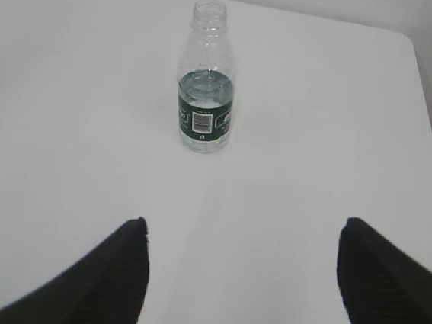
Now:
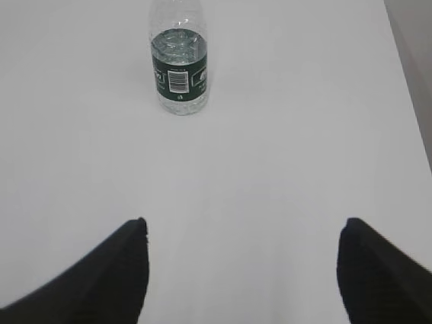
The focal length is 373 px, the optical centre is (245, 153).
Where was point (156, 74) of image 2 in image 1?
[180, 113]
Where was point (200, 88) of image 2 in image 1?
[223, 129]
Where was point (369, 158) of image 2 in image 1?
[391, 215]
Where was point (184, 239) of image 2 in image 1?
[194, 290]
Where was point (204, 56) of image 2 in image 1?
[230, 101]
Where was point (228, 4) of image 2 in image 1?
[257, 40]
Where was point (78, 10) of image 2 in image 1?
[108, 36]
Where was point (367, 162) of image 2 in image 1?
[389, 220]
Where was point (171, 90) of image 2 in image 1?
[193, 129]
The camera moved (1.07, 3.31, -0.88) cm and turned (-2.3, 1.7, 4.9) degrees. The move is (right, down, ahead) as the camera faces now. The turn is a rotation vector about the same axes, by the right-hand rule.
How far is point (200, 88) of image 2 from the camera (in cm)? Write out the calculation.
In image 1: (223, 129)
Lens distortion: small
Corrected for the turn = (223, 129) rotated by (2.3, -1.7, -4.9) degrees = (209, 116)
Shift in y = 116 - 88 = 28 px
Pixels from centre = 116 - 153 = -37 px
Depth = (focal length * move down - pixels from centre * move ahead) / shift = (373 * 3.31 - (-37) * (-0.88)) / 28 = (1234.63 - 32.56) / 28 = 1202.07 / 28 = 42.9 cm
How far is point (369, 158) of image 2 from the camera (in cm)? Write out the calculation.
In image 1: (391, 215)
Lens distortion: small
Corrected for the turn = (391, 215) rotated by (2.3, -1.7, -4.9) degrees = (382, 187)
Shift in y = 187 - 158 = 29 px
Pixels from centre = 187 - 153 = 34 px
Depth = (focal length * move down - pixels from centre * move ahead) / shift = (373 * 3.31 - 34 * (-0.88)) / 29 = (1234.63 - (-29.92)) / 29 = 1264.55 / 29 = 43.6 cm
